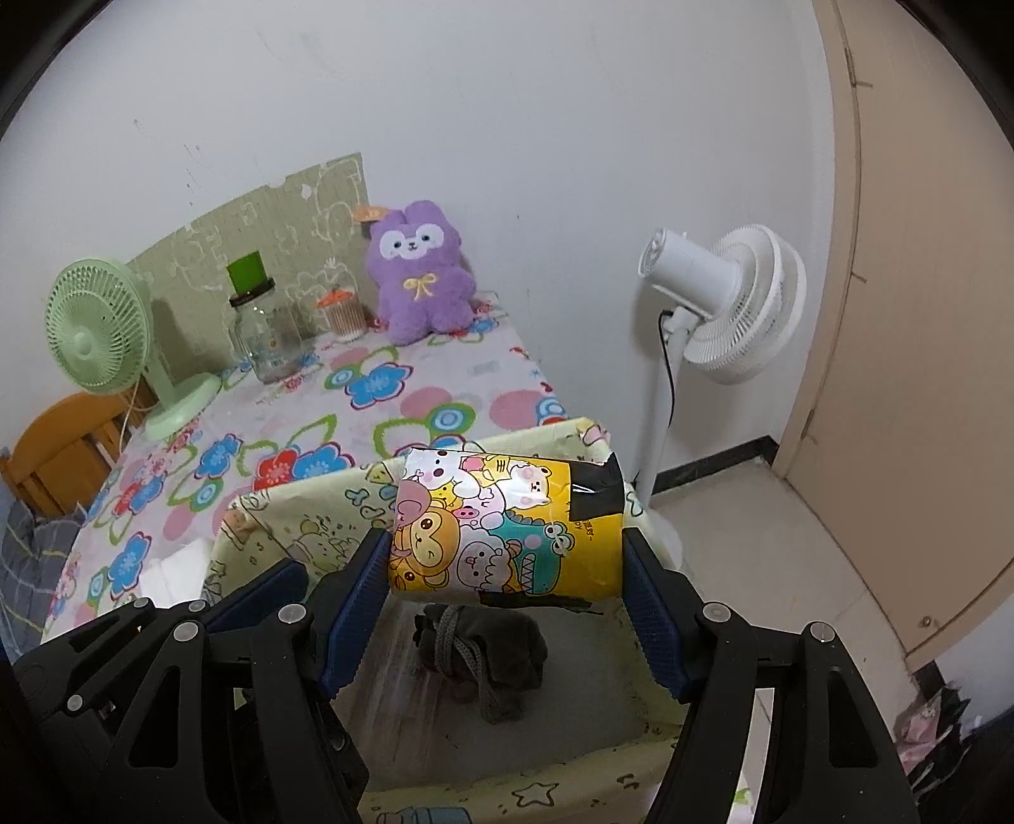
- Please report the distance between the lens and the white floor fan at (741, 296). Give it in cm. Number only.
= 48.7
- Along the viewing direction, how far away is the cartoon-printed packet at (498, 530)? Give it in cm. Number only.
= 10.9
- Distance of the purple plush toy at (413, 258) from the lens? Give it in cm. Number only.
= 47.1
